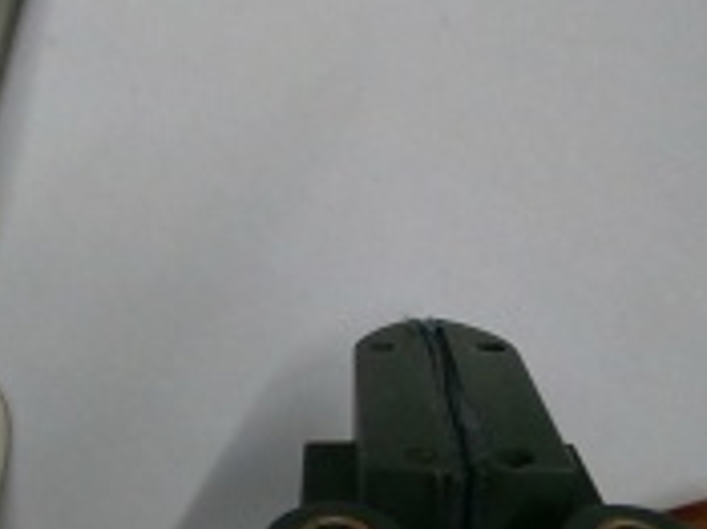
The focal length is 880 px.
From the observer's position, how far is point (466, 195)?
14.3cm

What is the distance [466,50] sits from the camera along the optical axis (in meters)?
0.161

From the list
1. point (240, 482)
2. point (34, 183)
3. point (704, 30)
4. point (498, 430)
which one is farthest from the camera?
point (704, 30)

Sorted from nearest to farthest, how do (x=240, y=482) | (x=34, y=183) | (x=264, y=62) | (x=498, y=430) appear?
(x=498, y=430) → (x=240, y=482) → (x=34, y=183) → (x=264, y=62)

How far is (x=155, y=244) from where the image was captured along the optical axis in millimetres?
130

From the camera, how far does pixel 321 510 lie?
73 mm

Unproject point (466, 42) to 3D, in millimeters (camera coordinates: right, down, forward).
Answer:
(20, -40, 162)

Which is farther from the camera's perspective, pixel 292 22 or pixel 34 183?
pixel 292 22

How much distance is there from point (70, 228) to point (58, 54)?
0.113ft

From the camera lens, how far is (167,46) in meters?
0.151

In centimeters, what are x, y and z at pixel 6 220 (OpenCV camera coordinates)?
(-5.1, -0.6, 12.8)

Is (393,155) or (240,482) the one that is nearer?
(240,482)

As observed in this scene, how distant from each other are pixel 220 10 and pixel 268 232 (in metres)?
0.047

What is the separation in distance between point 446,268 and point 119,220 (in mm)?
50

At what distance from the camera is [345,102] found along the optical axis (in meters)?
0.150

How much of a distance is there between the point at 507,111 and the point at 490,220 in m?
0.024

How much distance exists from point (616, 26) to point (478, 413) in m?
0.111

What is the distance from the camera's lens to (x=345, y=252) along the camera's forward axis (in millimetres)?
134

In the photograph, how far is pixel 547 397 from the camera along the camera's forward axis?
4.93 inches

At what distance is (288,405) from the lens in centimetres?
11.9

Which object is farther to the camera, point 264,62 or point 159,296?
point 264,62

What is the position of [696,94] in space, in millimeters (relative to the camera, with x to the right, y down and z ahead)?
(63, -31, 164)

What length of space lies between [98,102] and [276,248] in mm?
39
